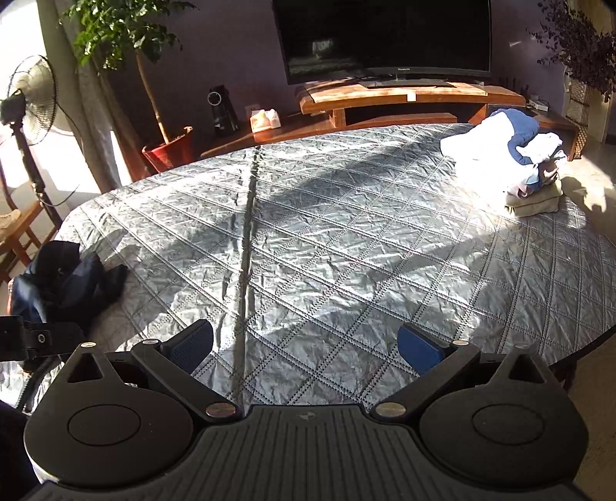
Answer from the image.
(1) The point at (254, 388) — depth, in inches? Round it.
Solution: Estimated at 10 in.
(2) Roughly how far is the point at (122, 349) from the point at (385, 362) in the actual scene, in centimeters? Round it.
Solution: Approximately 32 cm.
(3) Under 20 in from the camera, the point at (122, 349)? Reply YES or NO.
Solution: YES
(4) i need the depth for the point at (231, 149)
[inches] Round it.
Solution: 46 in.
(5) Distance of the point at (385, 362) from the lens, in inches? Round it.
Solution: Around 10 in.
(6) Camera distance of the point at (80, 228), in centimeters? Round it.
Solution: I'd say 59 cm.
